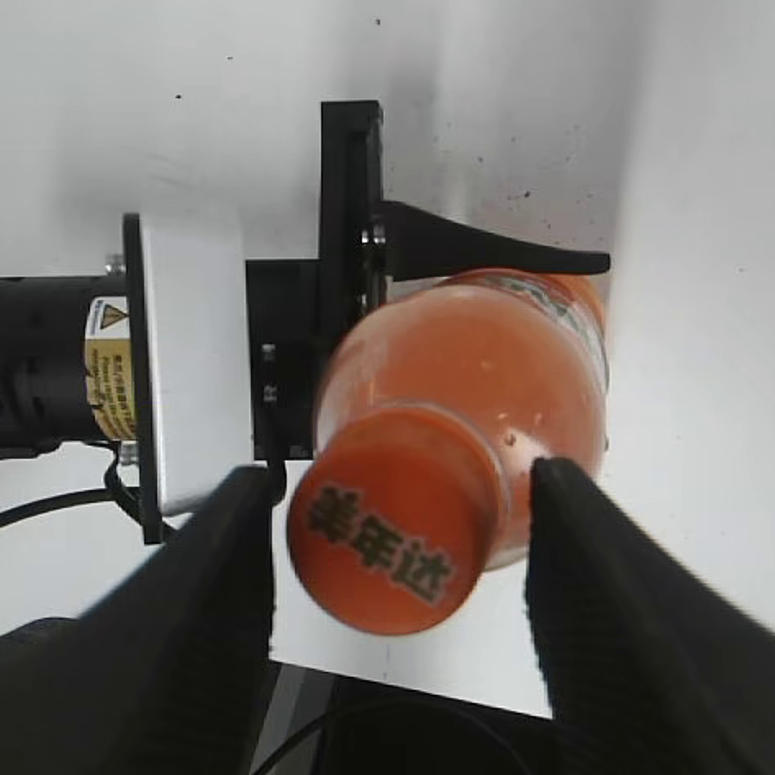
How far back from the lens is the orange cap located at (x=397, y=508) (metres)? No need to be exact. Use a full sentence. The orange cap located at (x=397, y=508) sits 0.10 m from the camera.
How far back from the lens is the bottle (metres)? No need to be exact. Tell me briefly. The bottle sits 0.13 m from the camera.
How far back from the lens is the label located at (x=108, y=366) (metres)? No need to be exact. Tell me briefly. The label located at (x=108, y=366) sits 0.23 m from the camera.
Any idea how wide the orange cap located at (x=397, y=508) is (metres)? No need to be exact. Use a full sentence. From the image, the width of the orange cap located at (x=397, y=508) is estimated at 0.03 m.
